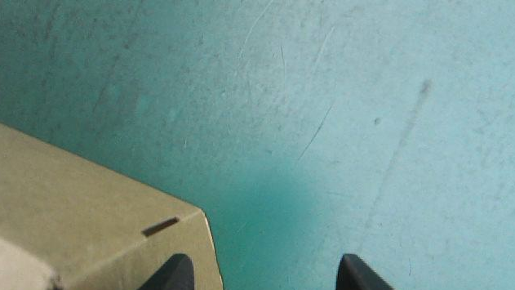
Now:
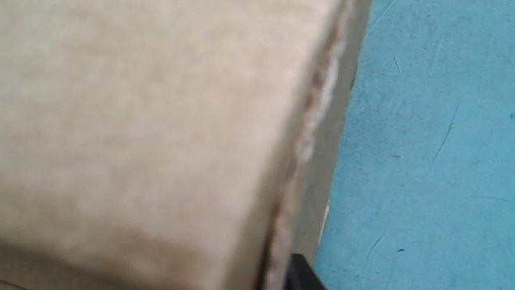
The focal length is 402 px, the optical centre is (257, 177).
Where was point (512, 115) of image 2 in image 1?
[376, 120]
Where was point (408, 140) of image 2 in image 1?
[281, 136]
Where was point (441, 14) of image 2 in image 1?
[335, 0]
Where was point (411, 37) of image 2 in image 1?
[302, 25]
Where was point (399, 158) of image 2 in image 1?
[271, 153]
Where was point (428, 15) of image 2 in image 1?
[322, 1]
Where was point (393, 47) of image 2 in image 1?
[283, 36]
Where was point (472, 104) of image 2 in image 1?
[344, 105]
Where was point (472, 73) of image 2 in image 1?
[351, 73]
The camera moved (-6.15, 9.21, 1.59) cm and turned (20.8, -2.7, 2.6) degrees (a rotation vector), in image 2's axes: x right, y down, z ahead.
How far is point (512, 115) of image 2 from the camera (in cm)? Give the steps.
In image 1: (376, 120)
Lens distortion: small
With the camera's turn undone = (376, 120) rotated by (-20.8, 2.7, -2.6) degrees = (399, 262)
Shift in y = 262 - 115 = 147 px
Pixels from centre = 262 - 177 = 85 px
Depth = (focal length * move down - pixels from centre * move ahead) / shift = (402 * 9.21 - 85 * 1.59) / 147 = (3702.42 - 135.15) / 147 = 3567.27 / 147 = 24.3 cm
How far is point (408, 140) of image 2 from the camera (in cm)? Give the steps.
In image 1: (281, 136)
Lens distortion: small
With the camera's turn undone = (281, 136) rotated by (-20.8, 2.7, -2.6) degrees = (303, 283)
Shift in y = 283 - 140 = 143 px
Pixels from centre = 283 - 177 = 106 px
Depth = (focal length * move down - pixels from centre * move ahead) / shift = (402 * 9.21 - 106 * 1.59) / 143 = (3702.42 - 168.54) / 143 = 3533.88 / 143 = 24.7 cm
